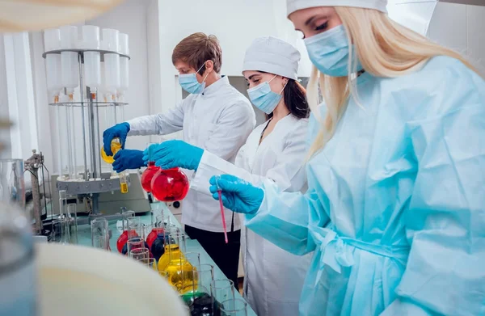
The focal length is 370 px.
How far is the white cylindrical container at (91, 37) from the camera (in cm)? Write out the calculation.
Opposite edges: (90, 25), (90, 48)
Actual size ≈ 10.9 cm
Apparent size = 48 − 25 = 23 px
Depth = focal length × actual size / apparent size = 370 × 10.9 / 23 = 175.3 cm
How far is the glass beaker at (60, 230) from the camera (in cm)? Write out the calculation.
Opposite edges: (59, 215), (59, 242)
Actual size ≈ 11.3 cm
Apparent size = 242 − 215 = 27 px
Depth = focal length × actual size / apparent size = 370 × 11.3 / 27 = 154.9 cm
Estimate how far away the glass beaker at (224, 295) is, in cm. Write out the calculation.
Opposite edges: (222, 278), (222, 315)
Actual size ≈ 9.5 cm
Apparent size = 315 − 278 = 37 px
Depth = focal length × actual size / apparent size = 370 × 9.5 / 37 = 95.0 cm
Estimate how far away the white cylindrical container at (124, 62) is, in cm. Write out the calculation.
Opposite edges: (124, 33), (123, 99)
Actual size ≈ 34.6 cm
Apparent size = √((124 − 123)² + (99 − 33)²) = 66 px
Depth = focal length × actual size / apparent size = 370 × 34.6 / 66 = 194.0 cm
